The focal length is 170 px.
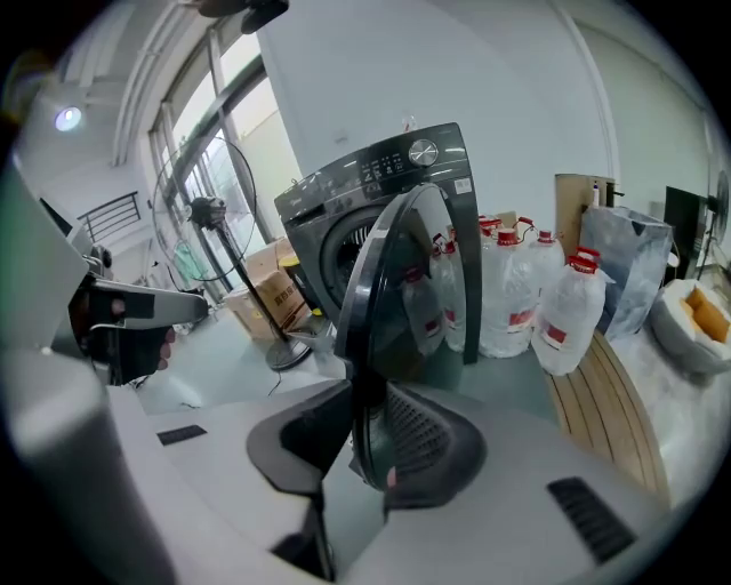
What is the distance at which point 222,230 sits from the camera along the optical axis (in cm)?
80.6

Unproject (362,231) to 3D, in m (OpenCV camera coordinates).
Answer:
(-0.015, -0.180, 0.507)

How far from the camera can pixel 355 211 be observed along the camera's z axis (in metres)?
0.455

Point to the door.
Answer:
(394, 275)

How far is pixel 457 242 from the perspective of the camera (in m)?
0.424

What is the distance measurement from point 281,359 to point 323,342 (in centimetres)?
38.9

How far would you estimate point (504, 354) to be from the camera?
61.3cm

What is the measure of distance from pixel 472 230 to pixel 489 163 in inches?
35.55

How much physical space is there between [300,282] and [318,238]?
0.897 metres

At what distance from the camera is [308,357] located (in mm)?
1123

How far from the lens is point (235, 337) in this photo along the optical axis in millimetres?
1685

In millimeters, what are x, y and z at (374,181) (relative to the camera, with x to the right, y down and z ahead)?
(17, -282, 399)

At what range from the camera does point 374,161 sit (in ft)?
1.227

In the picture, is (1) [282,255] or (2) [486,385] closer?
(2) [486,385]

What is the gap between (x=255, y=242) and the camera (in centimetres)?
204.3

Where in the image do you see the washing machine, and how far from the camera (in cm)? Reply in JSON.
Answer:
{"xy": [344, 195], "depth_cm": 43.8}

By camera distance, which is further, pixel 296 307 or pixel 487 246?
pixel 296 307

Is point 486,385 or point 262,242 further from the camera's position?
point 262,242

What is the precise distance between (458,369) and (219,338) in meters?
2.627
